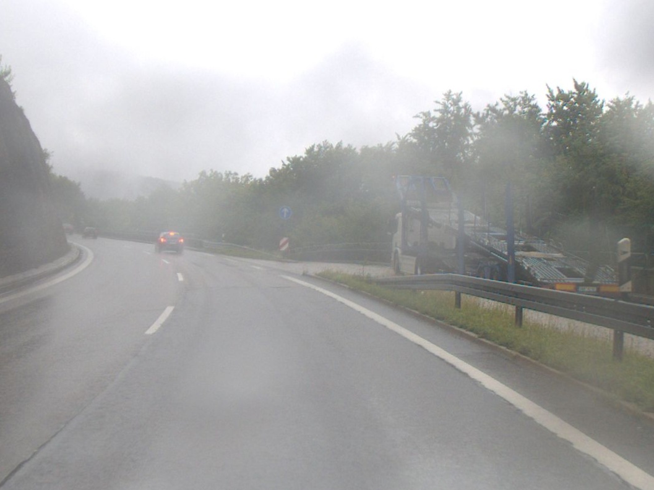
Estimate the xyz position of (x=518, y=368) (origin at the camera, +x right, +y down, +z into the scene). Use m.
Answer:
(2.21, 1.36, 11.57)

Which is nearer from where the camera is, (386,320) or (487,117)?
(386,320)

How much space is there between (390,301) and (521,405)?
13545 mm

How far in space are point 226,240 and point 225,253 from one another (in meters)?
3.90

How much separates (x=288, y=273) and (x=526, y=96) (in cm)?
2114

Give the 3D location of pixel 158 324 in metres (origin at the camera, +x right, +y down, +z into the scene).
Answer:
(-2.96, 1.33, 17.54)

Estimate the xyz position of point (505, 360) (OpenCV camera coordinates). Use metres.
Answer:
(2.22, 1.37, 12.49)

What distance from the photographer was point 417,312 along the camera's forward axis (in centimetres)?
1976

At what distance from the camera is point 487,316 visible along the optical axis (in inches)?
657

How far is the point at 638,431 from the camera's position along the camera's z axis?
26.0ft

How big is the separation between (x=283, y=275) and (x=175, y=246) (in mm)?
14036

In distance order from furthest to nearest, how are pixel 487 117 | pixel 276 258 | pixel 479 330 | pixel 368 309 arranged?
1. pixel 487 117
2. pixel 276 258
3. pixel 368 309
4. pixel 479 330

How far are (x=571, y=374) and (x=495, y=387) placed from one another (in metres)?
0.87

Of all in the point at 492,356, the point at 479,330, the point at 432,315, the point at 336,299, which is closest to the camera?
the point at 492,356

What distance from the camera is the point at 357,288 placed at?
27783 millimetres

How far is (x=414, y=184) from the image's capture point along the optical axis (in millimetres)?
44140

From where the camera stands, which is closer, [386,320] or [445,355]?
[445,355]

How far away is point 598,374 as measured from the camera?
10058mm

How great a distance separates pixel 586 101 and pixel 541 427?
61.3 meters

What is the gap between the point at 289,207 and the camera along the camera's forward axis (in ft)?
195

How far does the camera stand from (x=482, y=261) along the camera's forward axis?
3834 cm

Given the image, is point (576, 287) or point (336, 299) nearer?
point (336, 299)

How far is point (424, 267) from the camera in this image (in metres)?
39.2
